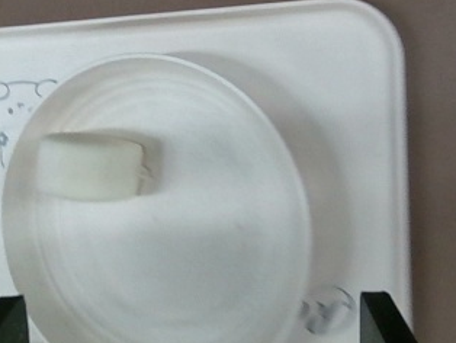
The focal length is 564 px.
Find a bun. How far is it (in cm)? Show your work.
Pixel: (95, 167)
Endpoints: (37, 167), (145, 167)
Size in pixels = 145 − 37 = 108 px
True size ≈ 6.3 cm
Depth = focal length × true size / size in pixels = 564 × 6.3 / 108 = 32.9 cm
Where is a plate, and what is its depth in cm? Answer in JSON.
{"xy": [156, 255], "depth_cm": 34.2}
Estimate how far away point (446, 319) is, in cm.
28.7
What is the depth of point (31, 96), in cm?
37.9
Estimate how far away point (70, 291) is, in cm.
36.5
